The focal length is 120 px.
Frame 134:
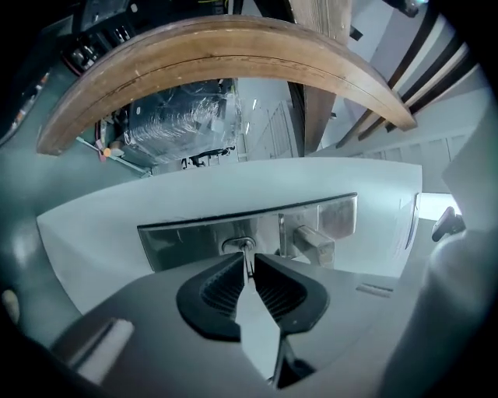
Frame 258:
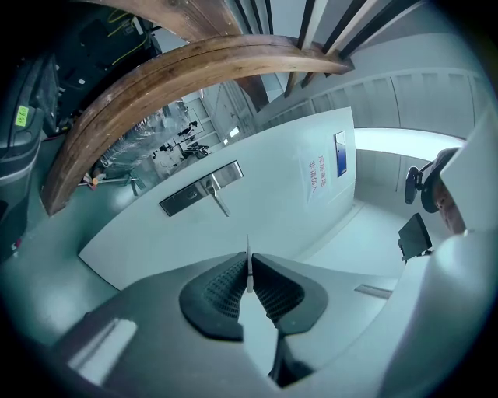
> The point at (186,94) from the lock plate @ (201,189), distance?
Somewhere around 43.3 cm.
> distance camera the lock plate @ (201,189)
40.6 cm, roughly.
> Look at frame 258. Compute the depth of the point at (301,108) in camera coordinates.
It's 127.3 cm away.
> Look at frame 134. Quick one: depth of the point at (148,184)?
Looks like 11.2 cm.
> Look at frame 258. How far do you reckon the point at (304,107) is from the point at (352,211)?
Roughly 136.6 cm.
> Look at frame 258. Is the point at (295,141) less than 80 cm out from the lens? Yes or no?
yes
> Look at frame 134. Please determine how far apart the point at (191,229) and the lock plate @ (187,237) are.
1.1 cm
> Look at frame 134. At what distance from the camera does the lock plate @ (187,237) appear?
11.8 cm from the camera.
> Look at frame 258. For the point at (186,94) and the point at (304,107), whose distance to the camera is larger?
My answer is the point at (304,107).
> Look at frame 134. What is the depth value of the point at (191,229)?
Depth: 11.8 cm.
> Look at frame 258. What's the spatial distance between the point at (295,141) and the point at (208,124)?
That's roughly 420.6 cm.
